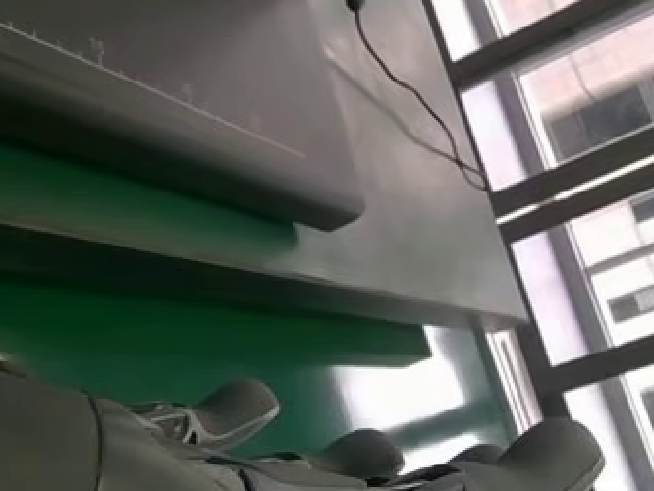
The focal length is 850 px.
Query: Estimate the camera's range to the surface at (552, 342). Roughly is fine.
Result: Its depth is about 2.45 m.
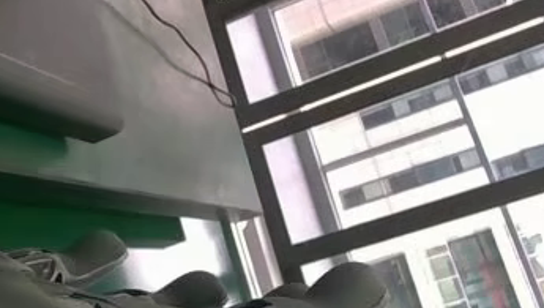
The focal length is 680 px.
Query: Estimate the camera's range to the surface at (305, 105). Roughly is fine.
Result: Its depth is about 2.54 m.
